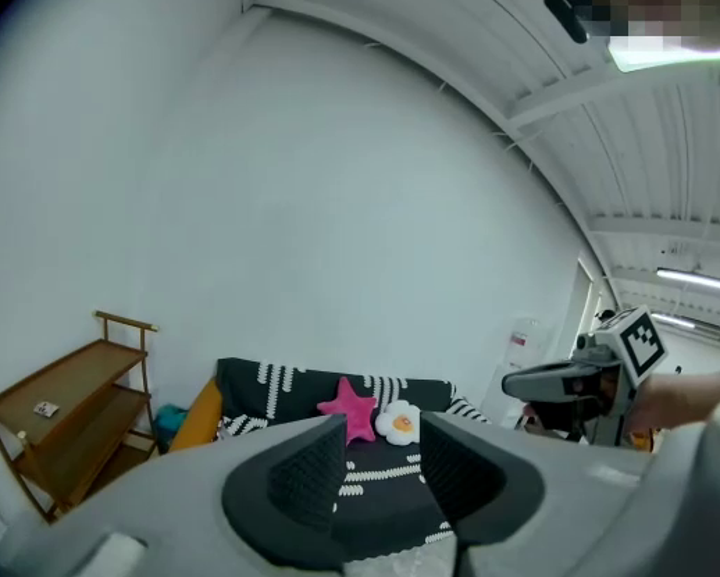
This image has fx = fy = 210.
For point column 239, row 218 versus point column 457, row 241, the deeper object is point column 457, row 241.
For point column 381, row 448 versus point column 508, row 420, the deeper object is point column 508, row 420.
For point column 234, row 242 versus point column 537, row 337, the deeper object is point column 537, row 337.
